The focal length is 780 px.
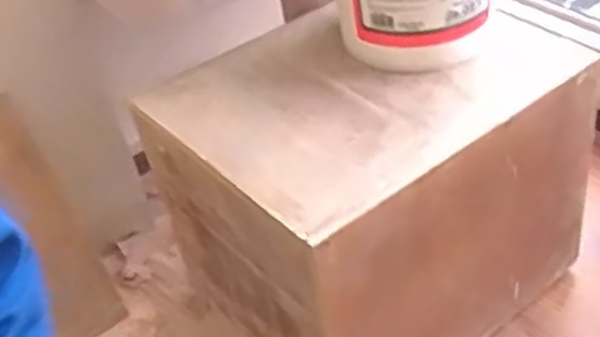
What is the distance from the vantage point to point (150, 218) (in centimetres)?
174.8

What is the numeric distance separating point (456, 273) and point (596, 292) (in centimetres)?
43.7

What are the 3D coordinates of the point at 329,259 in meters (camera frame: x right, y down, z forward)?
(0.040, 0.123, 1.038)

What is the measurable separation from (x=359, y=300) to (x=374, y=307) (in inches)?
1.39

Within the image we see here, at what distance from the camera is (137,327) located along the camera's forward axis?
60.90 inches

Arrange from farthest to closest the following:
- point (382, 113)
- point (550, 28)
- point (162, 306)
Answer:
point (550, 28) > point (162, 306) > point (382, 113)

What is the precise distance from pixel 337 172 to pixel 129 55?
578 millimetres

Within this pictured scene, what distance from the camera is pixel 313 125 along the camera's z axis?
116.1 cm

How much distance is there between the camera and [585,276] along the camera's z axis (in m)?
1.551

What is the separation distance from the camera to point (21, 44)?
1.489 meters

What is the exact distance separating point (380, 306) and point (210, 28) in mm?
697

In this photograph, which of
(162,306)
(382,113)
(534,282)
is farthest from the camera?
(162,306)

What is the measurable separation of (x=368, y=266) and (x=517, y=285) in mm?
473

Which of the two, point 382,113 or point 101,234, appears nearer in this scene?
point 382,113

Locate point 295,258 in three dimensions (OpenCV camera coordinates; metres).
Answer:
(-0.005, 0.122, 1.053)

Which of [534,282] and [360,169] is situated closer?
[360,169]

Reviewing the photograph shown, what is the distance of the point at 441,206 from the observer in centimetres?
104.7

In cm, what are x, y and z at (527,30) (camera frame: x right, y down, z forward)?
(56.8, -34.6, 190.3)

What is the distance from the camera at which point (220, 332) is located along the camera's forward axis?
1597mm

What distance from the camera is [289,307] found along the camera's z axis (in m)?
1.178

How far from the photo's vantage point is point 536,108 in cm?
116.8

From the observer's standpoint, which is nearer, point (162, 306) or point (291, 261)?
point (291, 261)

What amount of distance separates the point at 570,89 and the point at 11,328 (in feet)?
3.471
